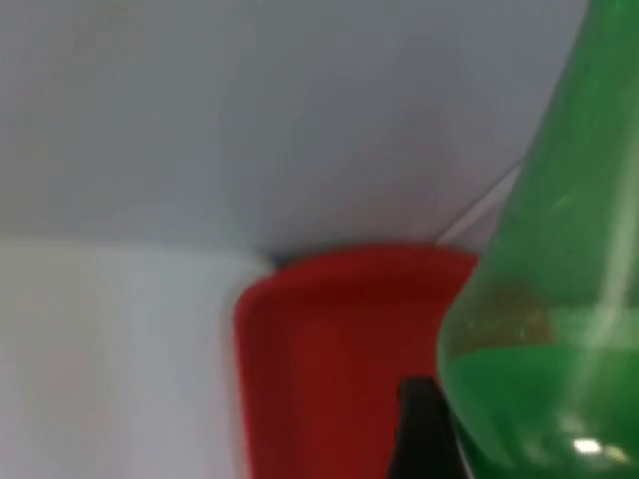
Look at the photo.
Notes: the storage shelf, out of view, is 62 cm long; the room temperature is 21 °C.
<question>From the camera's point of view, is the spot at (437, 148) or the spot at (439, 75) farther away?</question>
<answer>The spot at (437, 148)</answer>
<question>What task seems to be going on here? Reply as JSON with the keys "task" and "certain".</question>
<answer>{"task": "possibly handling or moving something near a container, but the view is too close and blurry to tell", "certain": false}</answer>
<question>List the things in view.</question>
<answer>Shiny green object, red tray-like object, dark object, pale surfaces</answer>
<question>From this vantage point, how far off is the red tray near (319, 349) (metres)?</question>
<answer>0.402 meters</answer>
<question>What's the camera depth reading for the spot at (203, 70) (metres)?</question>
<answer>0.246 meters</answer>
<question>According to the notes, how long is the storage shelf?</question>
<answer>62 cm</answer>
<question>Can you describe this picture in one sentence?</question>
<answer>A blurry close-up shows a shiny, translucent green object at the right, in front of a red tray-like object with rounded corners, with pale grey and whitish surfaces around it.</answer>
